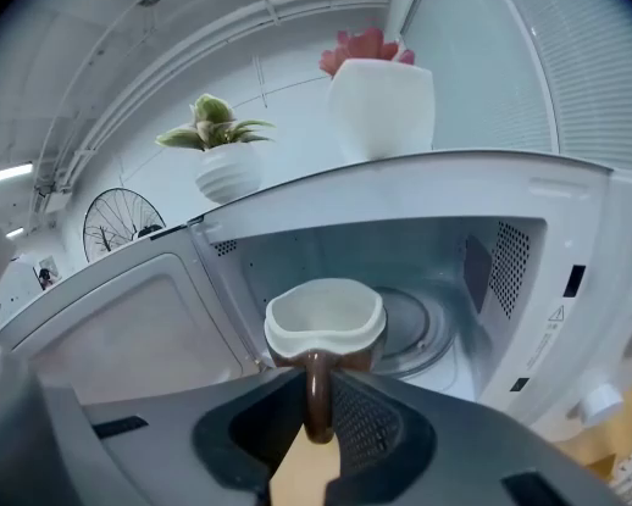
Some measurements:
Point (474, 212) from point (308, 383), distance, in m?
About 0.132 m.

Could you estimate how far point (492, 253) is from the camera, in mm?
About 137 mm.

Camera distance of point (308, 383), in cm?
About 9.2 cm.

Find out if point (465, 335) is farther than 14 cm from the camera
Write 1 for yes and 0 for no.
1

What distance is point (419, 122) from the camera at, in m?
About 0.078 m.

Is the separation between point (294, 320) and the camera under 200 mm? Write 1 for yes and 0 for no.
1

